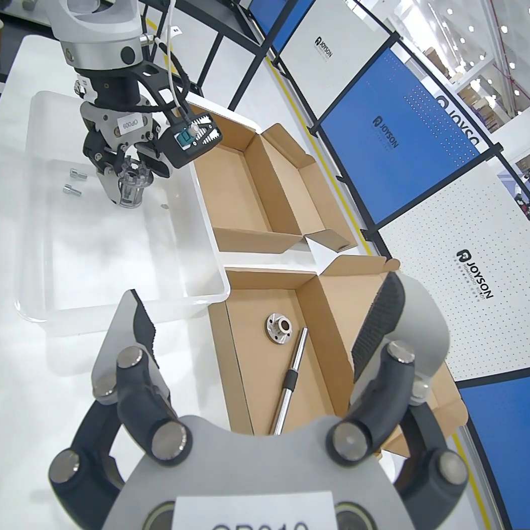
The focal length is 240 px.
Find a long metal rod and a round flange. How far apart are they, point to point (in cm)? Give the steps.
Long metal rod: at (291, 374), depth ≈ 37.7 cm
Round flange: at (278, 326), depth ≈ 41.3 cm
Difference across the image ≈ 6.8 cm
Depth difference = 41.3 - 37.7 = 3.6 cm
Straight-line distance = sqrt(difference across the image^2 + depth difference^2) = sqrt(6.8^2 + 3.6^2) = 7.7 cm
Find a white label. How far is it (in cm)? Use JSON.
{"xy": [289, 510], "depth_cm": 4.6}
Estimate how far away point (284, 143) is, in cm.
69.2
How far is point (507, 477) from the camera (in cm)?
138.7
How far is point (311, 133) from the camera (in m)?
2.68
